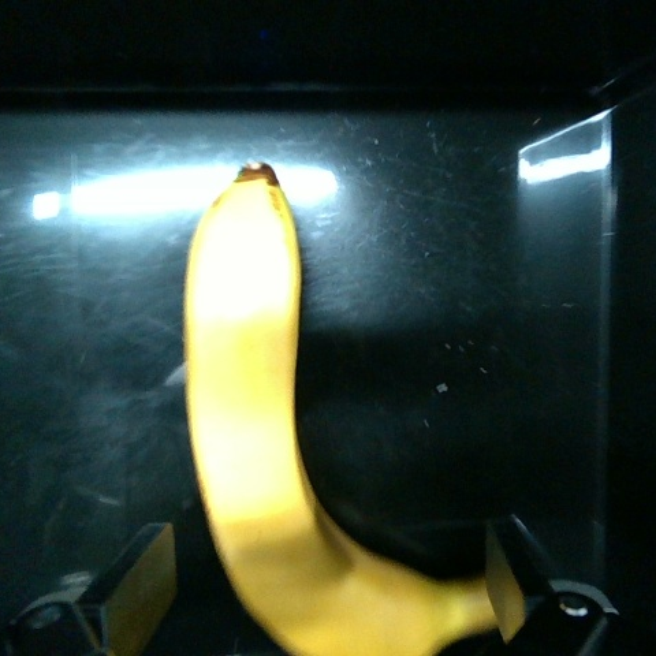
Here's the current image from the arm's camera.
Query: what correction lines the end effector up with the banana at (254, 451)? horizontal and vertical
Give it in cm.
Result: Jog 2.3 centimeters to the left and 2.7 centimeters up.
